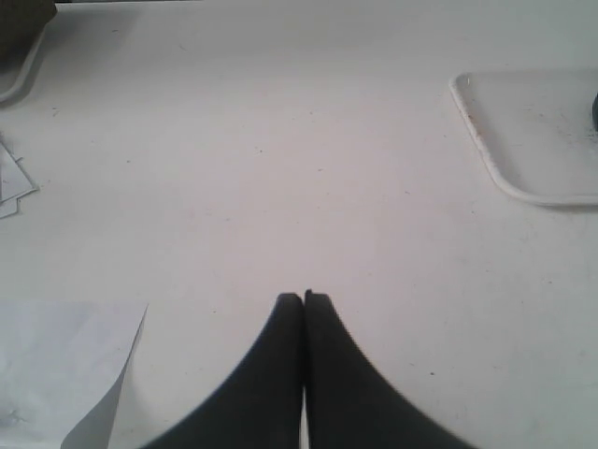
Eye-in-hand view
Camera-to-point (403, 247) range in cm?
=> 31.2 centimeters
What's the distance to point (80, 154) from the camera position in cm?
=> 39.9 centimeters
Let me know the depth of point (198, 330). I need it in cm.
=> 26.9 centimeters
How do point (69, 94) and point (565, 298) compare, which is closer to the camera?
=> point (565, 298)
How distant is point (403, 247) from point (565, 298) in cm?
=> 9.9 centimeters
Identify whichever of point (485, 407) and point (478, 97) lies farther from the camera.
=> point (478, 97)
